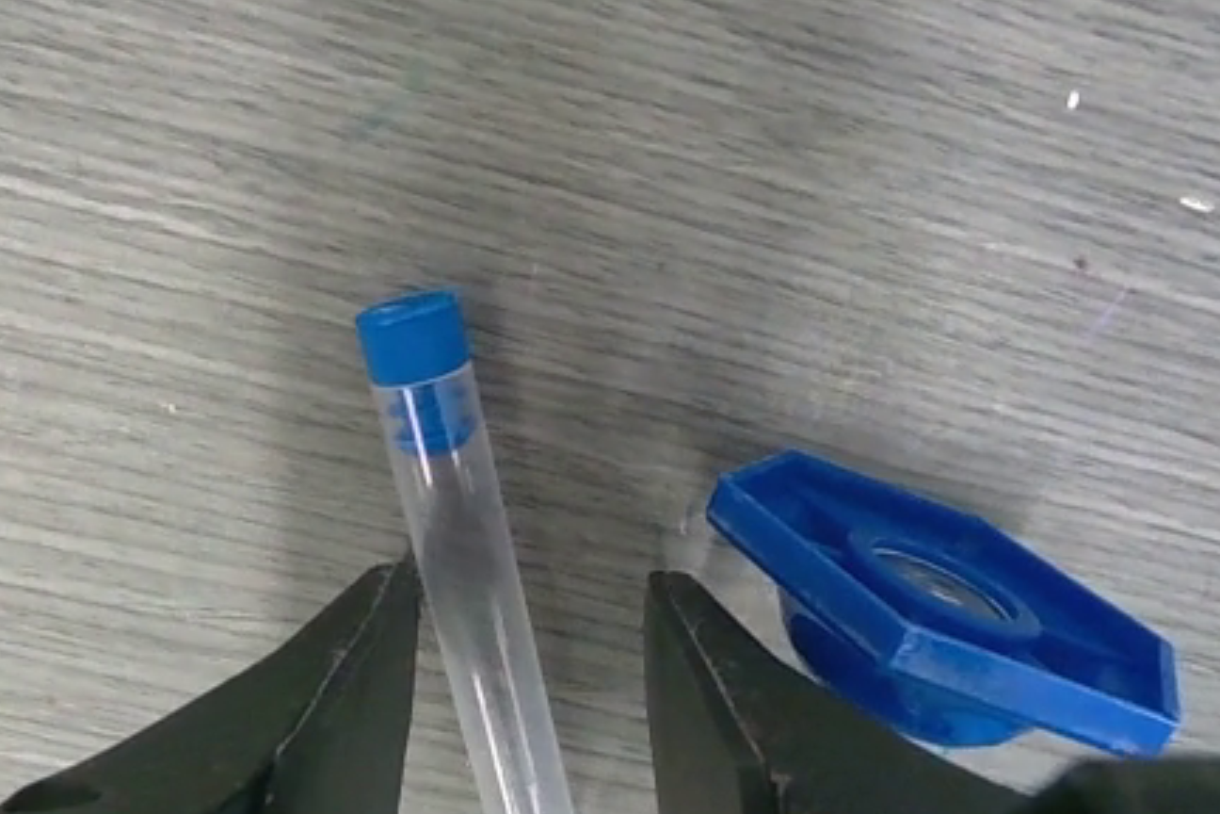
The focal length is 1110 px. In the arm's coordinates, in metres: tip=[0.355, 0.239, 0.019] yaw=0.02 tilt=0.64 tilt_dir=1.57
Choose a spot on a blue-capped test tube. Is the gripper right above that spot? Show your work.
Blue-capped test tube: at (410, 337)
Spot straight below the gripper: (528, 593)
Offset right in the image ≈ -0.014 m
Offset up in the image ≈ 0.035 m
Image right, in the arm's axes = (cos(yaw), sin(yaw)) = (cos(0.02), sin(0.02)) = (1.000, 0.020)
Image up, in the arm's axes = (-sin(yaw), cos(yaw)) = (-0.020, 1.000)
Move = offset right × image right + offset up × image up = -0.014 × (1.000, 0.020) + 0.035 × (-0.020, 1.000) = (-0.015, 0.035) m
New position = tip + move = (0.355, 0.239) + (-0.015, 0.035) = (0.340, 0.274) m
Length of the move = √((-0.015)² + 0.035²) = 0.038 m
Lined up (within 0.02 m)? 0.038 ≥ 0.02, so no
